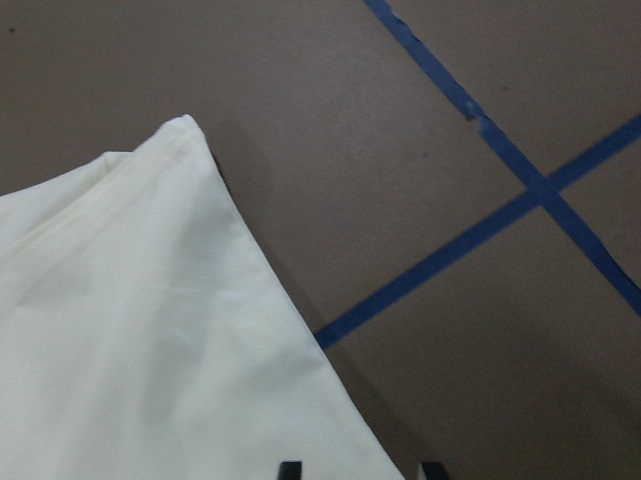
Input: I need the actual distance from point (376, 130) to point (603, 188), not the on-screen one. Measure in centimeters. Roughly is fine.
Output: about 12cm
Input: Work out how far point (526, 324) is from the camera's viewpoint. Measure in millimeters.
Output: about 219mm
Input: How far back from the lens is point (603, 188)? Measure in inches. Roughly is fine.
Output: about 9in
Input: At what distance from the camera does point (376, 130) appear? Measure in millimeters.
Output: about 259mm
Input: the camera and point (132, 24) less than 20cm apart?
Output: no
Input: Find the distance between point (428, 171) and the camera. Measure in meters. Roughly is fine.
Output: about 0.25m
